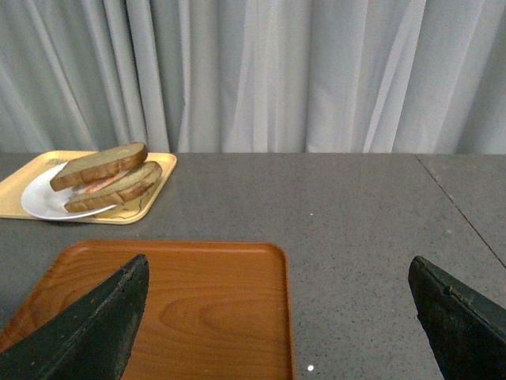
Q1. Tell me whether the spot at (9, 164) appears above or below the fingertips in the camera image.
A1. above

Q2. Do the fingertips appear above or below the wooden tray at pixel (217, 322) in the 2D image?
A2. above

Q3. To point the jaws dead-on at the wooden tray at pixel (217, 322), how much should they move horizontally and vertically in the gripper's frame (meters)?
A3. left by 0.048 meters, down by 0.227 meters

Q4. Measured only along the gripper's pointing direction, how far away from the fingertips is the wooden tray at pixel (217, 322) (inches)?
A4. 6.0 inches

